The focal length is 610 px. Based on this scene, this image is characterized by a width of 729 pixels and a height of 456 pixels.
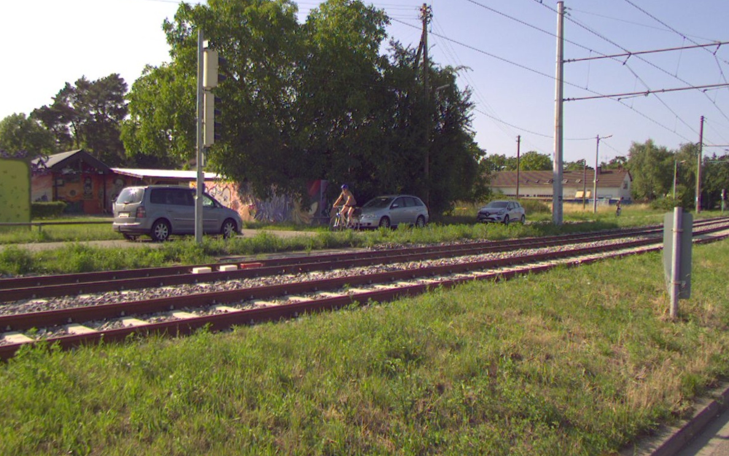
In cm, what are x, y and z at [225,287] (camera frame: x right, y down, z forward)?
(-208, 86, 890)

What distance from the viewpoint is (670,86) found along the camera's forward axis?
27.0m

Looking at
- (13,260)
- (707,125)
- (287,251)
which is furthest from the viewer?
(707,125)

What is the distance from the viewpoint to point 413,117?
3373 centimetres

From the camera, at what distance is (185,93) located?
30108 millimetres

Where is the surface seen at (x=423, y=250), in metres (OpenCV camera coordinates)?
(1.57, 0.59, 17.39)

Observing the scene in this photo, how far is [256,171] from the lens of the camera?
30.2 meters

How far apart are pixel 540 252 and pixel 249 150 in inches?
692

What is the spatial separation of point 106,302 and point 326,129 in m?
24.8

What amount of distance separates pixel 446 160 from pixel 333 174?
22.6 ft

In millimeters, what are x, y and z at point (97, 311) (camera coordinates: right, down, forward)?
(-2958, 899, 6424)

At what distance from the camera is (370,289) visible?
30.9 ft

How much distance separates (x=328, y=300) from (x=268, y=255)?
21.7 ft

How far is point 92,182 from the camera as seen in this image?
46969 millimetres

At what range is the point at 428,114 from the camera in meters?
34.0

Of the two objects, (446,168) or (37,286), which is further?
(446,168)

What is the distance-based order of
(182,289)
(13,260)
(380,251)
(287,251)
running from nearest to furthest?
(182,289)
(13,260)
(287,251)
(380,251)

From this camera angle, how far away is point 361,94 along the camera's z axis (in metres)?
30.4

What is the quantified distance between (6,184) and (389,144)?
18.6 metres

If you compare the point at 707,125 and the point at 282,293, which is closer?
the point at 282,293

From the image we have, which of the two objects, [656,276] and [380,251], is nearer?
[656,276]

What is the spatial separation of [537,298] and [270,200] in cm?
2470

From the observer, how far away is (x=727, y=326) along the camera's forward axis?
7.84 m
